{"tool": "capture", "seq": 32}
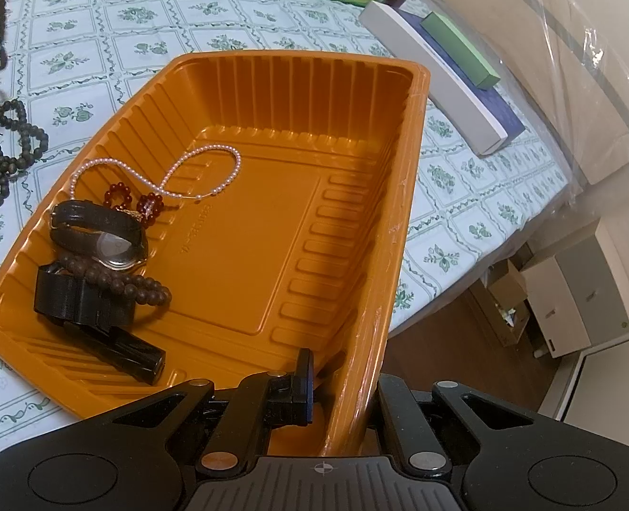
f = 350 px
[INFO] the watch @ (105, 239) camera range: 17.0 cm
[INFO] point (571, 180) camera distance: 110.4 cm
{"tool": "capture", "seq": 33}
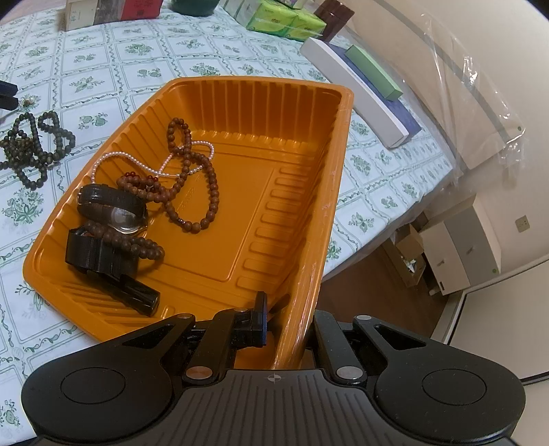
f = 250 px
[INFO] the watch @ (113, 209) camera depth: 16.4 cm
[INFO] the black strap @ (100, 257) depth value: 14.6 cm
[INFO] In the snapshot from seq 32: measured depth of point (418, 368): 94.2 cm
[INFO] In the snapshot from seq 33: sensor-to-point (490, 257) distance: 92.6 cm
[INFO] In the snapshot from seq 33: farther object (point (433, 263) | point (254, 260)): point (433, 263)
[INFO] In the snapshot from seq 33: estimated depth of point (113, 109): 24.0 cm
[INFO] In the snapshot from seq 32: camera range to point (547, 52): 102.0 cm
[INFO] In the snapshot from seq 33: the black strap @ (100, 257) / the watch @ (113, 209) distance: 3.9 cm
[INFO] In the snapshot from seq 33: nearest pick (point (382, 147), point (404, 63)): point (382, 147)
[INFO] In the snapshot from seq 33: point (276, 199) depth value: 21.6 cm
